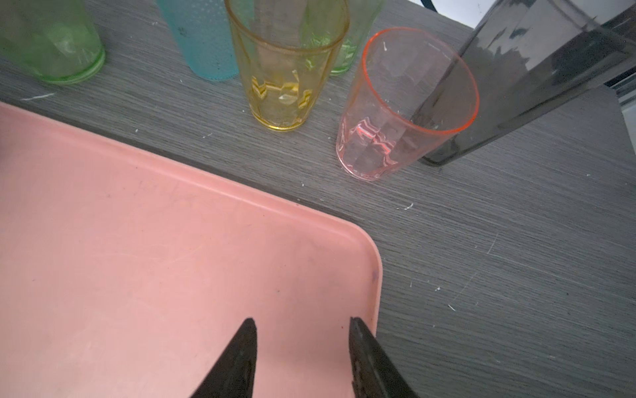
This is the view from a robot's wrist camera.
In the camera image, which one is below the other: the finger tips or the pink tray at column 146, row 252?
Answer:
the finger tips
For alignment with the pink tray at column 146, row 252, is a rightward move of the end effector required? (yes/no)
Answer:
no
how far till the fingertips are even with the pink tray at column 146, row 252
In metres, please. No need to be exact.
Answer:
0.07 metres
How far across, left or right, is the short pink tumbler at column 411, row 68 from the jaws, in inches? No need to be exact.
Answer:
right 3 inches
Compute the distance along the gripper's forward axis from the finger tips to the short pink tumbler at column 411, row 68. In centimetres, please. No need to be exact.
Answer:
14 centimetres
